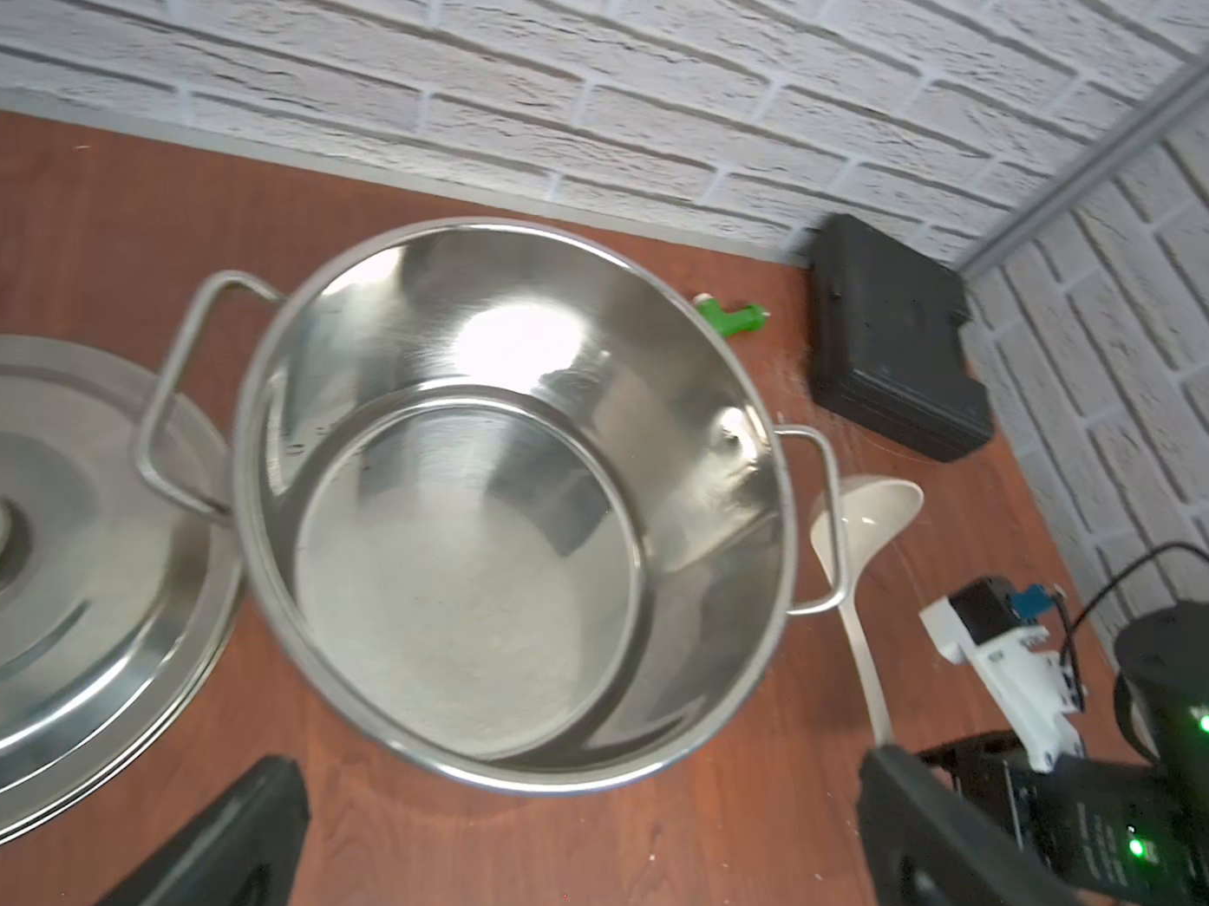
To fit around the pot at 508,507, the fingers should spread 259 mm.
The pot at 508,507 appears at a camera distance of 420 mm.
